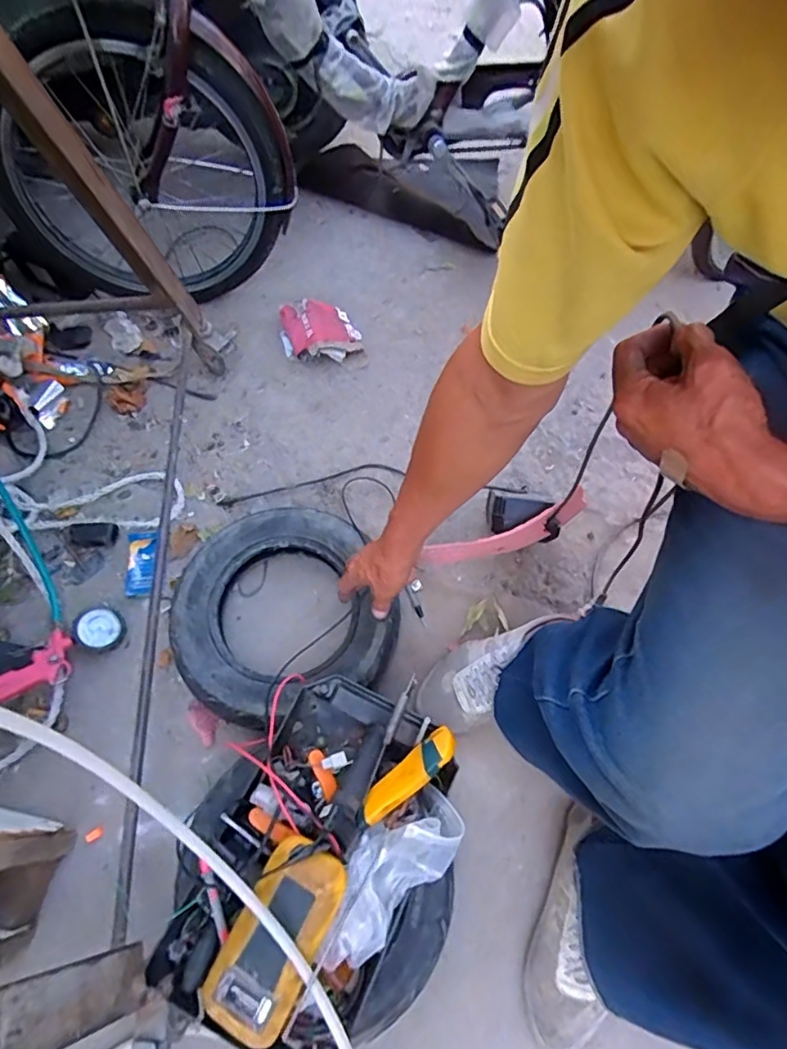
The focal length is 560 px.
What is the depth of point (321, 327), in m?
1.09
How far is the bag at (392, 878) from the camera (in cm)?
58.2
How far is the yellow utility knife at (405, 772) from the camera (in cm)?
63.2
